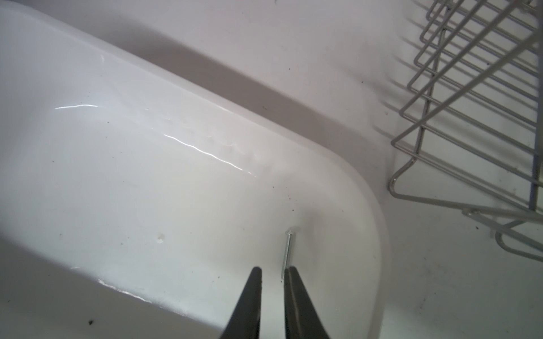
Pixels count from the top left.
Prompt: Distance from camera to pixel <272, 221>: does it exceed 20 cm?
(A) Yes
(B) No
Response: (B)

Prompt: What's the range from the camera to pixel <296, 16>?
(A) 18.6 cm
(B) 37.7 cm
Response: (A)

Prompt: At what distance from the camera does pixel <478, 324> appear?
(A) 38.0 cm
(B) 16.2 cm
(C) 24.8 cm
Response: (B)

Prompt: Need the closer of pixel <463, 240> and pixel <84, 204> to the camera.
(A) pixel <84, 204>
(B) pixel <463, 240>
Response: (A)

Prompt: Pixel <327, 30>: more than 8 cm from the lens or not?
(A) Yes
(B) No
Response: (A)

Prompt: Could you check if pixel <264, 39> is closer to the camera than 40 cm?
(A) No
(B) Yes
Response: (B)

